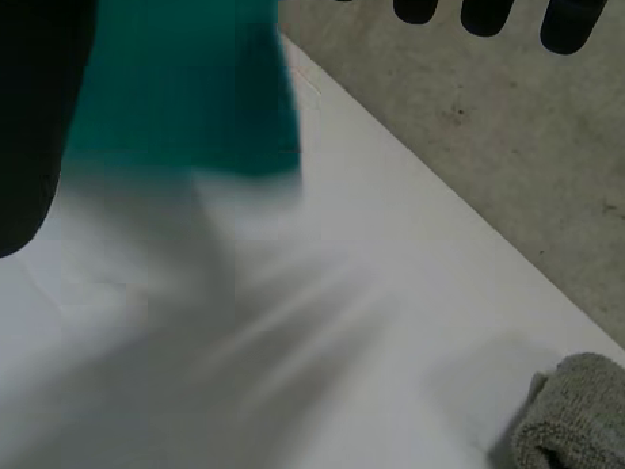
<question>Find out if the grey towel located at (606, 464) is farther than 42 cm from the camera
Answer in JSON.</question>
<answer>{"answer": false}</answer>
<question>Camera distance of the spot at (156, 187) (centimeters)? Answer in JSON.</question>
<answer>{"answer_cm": 30.2}</answer>
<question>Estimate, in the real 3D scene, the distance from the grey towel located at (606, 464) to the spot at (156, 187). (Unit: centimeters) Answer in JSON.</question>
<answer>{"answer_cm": 26.8}</answer>
